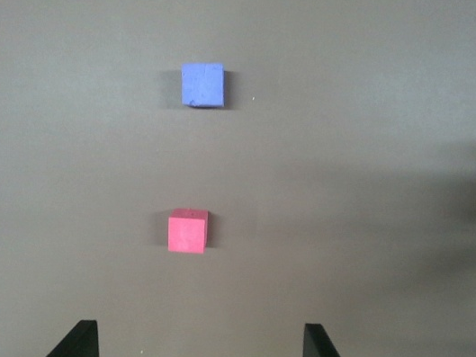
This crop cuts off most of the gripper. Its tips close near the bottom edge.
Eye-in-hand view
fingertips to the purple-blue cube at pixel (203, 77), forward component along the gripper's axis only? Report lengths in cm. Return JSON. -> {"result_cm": 37.4}
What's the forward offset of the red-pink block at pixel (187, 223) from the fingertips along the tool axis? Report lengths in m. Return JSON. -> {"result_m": 0.409}
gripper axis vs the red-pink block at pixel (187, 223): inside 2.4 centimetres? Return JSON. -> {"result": false}
